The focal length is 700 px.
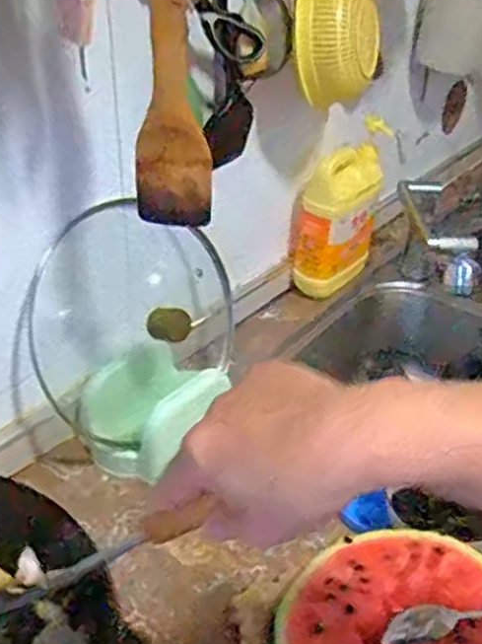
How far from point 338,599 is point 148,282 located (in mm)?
456

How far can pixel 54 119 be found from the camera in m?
0.670

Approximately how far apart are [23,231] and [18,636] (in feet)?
1.173

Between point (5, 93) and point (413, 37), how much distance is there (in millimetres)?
773

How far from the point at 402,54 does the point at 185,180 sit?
0.745 meters

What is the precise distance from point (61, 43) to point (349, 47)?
33.0 centimetres

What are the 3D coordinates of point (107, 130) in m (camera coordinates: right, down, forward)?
(-0.129, -0.188, 0.720)

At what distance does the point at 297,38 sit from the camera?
78.9 cm

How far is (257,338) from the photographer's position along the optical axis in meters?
1.074

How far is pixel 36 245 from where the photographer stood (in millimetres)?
714

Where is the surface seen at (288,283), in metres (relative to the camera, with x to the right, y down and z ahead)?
(0.075, -0.059, 1.083)

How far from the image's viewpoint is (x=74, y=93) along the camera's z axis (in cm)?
67.4

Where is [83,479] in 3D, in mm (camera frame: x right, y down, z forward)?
(-165, 168, 768)

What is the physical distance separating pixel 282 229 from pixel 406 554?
0.569 metres

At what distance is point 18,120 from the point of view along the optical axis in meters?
0.639

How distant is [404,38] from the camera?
114.4 cm

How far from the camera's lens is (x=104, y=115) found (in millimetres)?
708

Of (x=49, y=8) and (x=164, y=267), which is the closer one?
(x=49, y=8)

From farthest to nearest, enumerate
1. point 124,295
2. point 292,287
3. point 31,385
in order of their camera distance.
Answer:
point 292,287 > point 124,295 > point 31,385

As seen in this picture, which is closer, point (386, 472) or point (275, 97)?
point (386, 472)

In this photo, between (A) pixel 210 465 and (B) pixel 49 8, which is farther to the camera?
(B) pixel 49 8

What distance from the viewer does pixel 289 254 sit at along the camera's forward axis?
105.4 centimetres

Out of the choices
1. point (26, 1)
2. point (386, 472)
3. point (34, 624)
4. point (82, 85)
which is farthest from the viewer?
point (82, 85)
